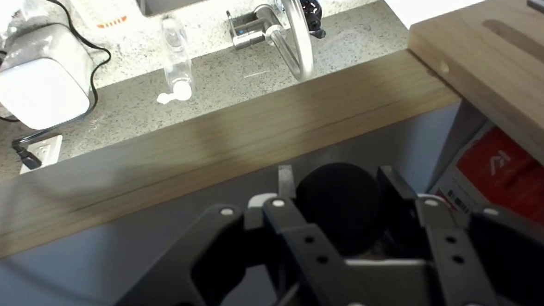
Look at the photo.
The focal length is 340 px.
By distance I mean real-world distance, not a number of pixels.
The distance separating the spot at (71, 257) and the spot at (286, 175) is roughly 14.5 cm.
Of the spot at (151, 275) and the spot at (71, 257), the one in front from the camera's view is the spot at (151, 275).
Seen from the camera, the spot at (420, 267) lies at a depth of 9.4 cm.
